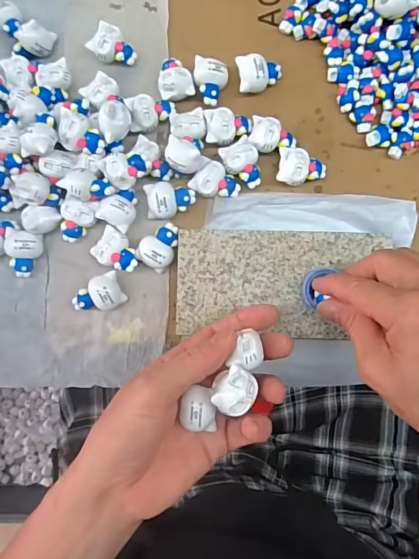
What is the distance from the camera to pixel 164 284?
0.315 metres

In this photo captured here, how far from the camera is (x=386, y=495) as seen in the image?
402 millimetres

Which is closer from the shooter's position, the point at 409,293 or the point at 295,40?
the point at 409,293

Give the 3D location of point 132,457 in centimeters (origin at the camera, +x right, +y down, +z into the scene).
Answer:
(-4.0, 9.1, 21.9)

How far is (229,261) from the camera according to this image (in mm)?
298

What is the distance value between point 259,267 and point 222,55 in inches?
6.66

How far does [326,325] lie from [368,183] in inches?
4.49

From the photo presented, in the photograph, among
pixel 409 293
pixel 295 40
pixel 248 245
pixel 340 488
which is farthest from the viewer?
pixel 340 488

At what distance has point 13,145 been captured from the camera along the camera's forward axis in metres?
0.296

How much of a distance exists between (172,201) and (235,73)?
0.356ft

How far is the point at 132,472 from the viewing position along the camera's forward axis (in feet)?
0.722

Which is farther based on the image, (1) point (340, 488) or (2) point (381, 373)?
(1) point (340, 488)

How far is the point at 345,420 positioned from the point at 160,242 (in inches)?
10.33

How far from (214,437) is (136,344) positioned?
93 mm

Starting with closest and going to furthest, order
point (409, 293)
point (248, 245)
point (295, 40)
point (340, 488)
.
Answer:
point (409, 293) < point (248, 245) < point (295, 40) < point (340, 488)

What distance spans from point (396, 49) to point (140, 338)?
0.276 meters

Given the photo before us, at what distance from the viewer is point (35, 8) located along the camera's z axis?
340 mm

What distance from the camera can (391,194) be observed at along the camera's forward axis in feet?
1.045

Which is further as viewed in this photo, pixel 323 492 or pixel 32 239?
pixel 323 492

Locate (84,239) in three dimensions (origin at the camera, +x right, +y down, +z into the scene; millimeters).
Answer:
(-93, -30, 317)

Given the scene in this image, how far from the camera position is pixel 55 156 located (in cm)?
30.6

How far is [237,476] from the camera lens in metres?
0.422

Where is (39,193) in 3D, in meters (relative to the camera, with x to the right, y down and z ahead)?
(-0.117, -0.059, 0.292)
